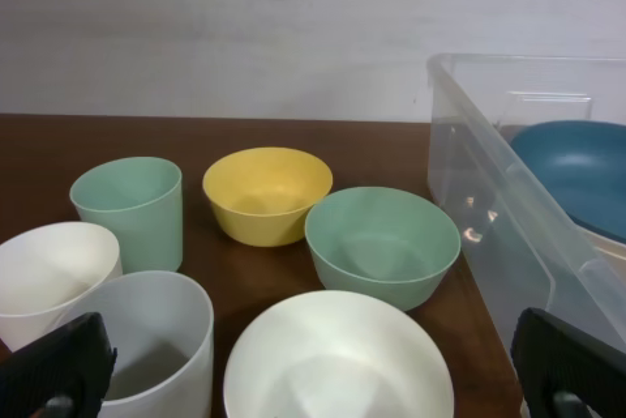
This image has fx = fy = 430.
Operator: Which way should the gripper drift, right or left, to bump into the container at x=537, y=267?
Robot: right
Operator: Sliding the container at x=537, y=267 straight sideways out of the frame, which way is the longer trip, right or left?
Robot: left
